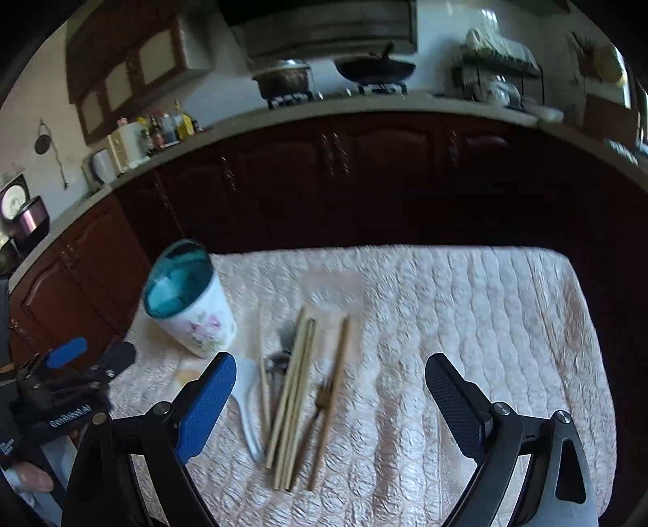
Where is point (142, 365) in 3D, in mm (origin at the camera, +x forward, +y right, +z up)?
(388, -369, -155)

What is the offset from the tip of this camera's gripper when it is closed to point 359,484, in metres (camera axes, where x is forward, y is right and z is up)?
(0.082, 0.036, -0.178)

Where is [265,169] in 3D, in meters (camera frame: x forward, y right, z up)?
(0.817, -0.221, 0.431)

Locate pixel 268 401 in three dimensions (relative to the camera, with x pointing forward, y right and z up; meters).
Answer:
(0.312, -0.079, -0.155)

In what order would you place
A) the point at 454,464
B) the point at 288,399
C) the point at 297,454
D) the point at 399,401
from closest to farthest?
1. the point at 454,464
2. the point at 297,454
3. the point at 399,401
4. the point at 288,399

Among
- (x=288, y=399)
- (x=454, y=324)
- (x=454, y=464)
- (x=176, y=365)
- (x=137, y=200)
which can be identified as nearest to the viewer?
(x=454, y=464)

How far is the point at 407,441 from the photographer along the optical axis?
0.24m

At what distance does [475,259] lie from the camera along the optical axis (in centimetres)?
39.6

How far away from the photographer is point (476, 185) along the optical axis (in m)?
0.71

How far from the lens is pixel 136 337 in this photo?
0.45 m

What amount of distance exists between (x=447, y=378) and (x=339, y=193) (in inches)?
33.30

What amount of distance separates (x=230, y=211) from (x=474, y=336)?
0.98m

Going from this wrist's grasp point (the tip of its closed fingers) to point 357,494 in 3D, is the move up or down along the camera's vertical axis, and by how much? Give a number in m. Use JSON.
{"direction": "down", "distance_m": 0.186}

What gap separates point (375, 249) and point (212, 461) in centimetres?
44.0

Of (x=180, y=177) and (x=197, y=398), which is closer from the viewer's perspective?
(x=197, y=398)

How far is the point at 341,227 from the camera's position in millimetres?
945

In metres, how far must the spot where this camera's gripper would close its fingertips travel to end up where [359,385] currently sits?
0.21

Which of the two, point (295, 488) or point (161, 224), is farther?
point (161, 224)

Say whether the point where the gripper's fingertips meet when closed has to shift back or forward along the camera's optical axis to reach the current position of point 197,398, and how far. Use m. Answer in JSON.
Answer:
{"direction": "back", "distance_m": 0.051}

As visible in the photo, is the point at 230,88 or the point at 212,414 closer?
the point at 212,414

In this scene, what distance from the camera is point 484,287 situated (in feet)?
1.21

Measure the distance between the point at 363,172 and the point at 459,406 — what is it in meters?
0.82

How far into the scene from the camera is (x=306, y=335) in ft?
1.27

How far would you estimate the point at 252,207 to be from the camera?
3.082ft

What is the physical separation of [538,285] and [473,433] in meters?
0.40

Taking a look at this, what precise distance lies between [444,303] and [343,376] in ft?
0.68

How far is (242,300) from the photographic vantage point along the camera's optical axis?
0.48 m
